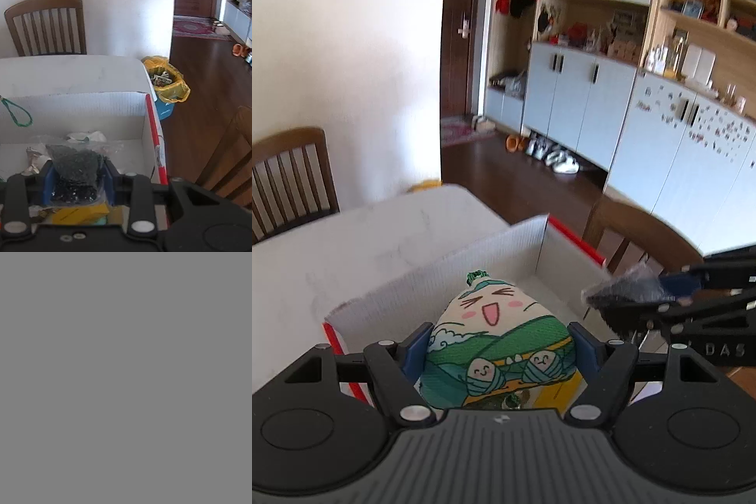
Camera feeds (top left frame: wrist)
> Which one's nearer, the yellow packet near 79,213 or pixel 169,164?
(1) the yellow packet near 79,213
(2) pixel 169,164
1
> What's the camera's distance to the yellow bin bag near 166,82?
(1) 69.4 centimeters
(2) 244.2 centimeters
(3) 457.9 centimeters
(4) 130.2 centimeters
4
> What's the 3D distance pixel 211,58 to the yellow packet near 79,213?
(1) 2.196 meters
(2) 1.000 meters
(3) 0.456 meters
1
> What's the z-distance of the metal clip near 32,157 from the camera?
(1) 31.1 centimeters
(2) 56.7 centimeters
1
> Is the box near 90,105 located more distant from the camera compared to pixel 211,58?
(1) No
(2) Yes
1
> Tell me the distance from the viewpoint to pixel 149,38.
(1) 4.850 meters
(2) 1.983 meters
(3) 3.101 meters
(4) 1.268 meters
4
